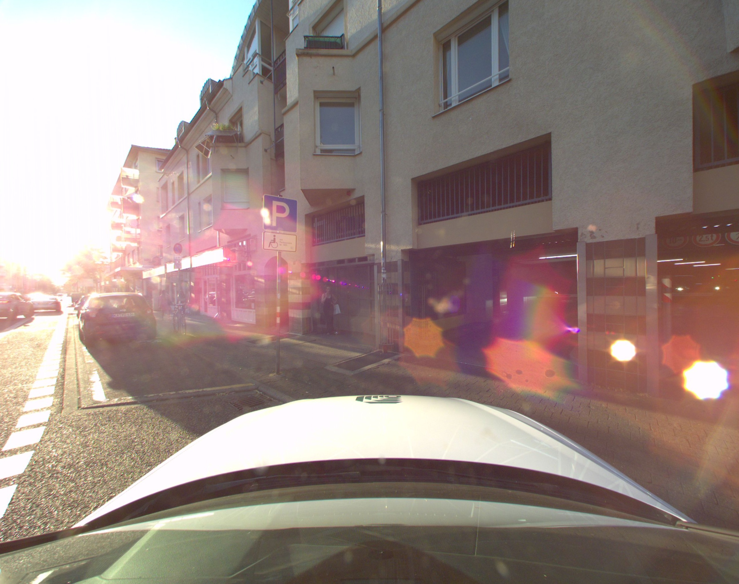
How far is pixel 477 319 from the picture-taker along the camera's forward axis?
9.96 m

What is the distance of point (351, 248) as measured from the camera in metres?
7.53

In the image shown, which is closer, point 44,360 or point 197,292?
point 44,360

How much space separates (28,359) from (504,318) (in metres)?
14.0

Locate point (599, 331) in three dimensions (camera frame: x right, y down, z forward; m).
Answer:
(3.18, 0.57, 3.92)

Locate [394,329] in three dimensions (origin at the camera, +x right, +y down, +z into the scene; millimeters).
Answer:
(453, 898, 6398)

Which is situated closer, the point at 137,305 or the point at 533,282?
the point at 137,305

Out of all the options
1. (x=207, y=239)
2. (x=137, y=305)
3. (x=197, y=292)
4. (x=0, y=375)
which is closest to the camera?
(x=0, y=375)

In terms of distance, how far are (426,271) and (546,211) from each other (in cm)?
342

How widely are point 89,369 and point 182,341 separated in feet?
9.07

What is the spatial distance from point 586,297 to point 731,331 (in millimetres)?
6847

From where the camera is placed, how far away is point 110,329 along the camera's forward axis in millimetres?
8195

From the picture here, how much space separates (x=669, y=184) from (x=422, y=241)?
373 cm

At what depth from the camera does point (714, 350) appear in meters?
5.49

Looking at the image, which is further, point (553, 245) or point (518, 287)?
point (518, 287)

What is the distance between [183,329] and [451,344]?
9107mm

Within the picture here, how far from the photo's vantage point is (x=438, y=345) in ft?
22.1

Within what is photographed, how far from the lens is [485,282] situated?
32.2ft

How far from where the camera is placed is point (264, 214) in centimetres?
475

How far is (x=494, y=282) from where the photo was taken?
11.5m

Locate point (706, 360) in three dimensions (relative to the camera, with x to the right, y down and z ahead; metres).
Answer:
(5.95, 1.24, 4.96)

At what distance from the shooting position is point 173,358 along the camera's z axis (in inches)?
256

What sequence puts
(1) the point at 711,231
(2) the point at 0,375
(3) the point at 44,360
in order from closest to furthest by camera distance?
(1) the point at 711,231 → (2) the point at 0,375 → (3) the point at 44,360
